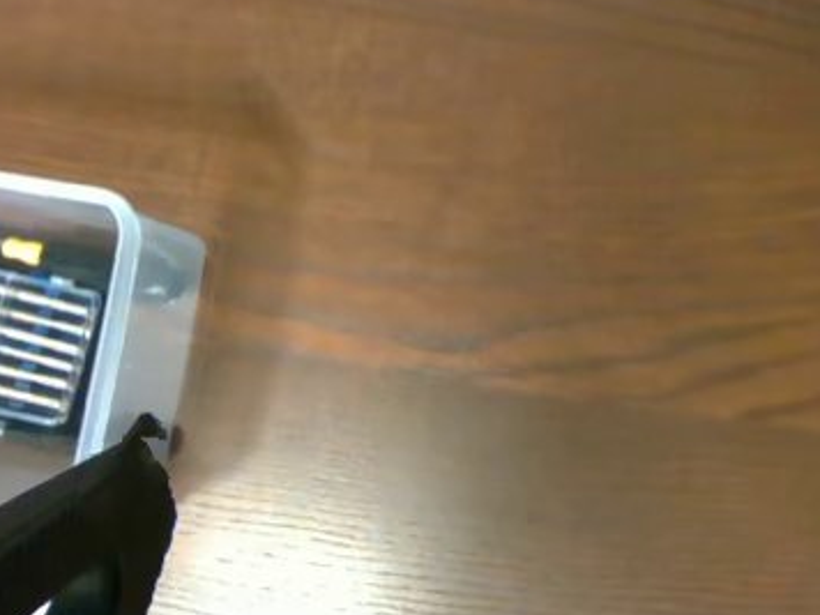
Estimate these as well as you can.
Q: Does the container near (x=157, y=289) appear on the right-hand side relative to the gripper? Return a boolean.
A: False
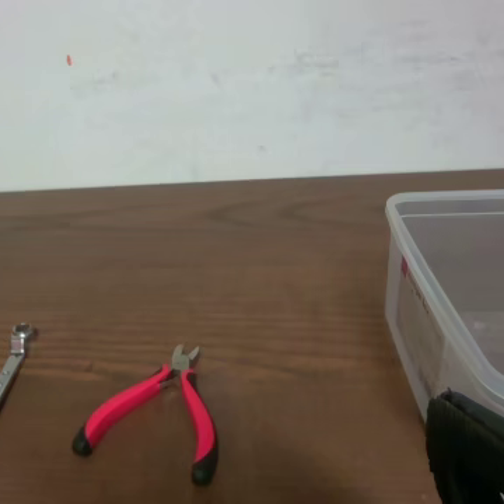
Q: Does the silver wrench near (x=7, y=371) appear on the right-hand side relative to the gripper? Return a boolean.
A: False
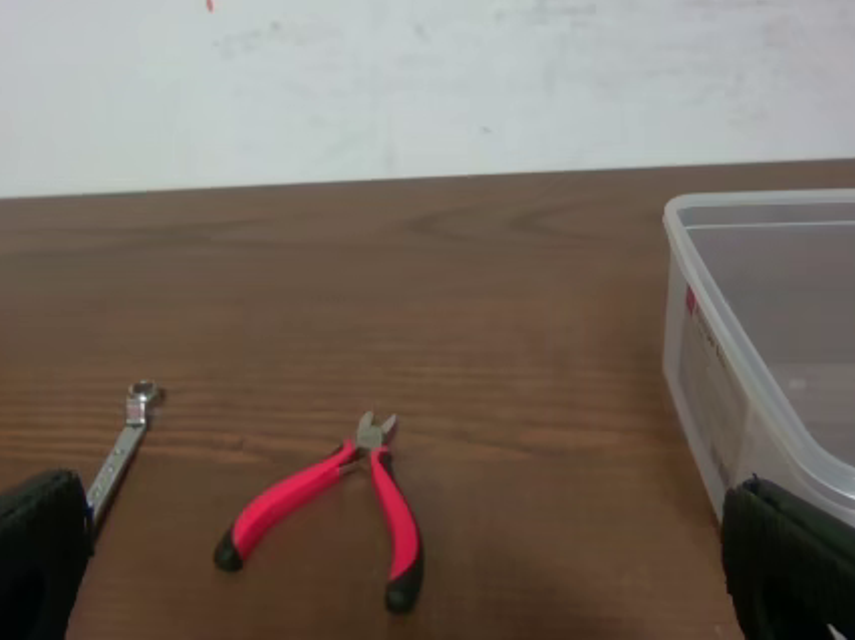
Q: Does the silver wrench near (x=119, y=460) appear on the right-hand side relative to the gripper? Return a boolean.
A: False
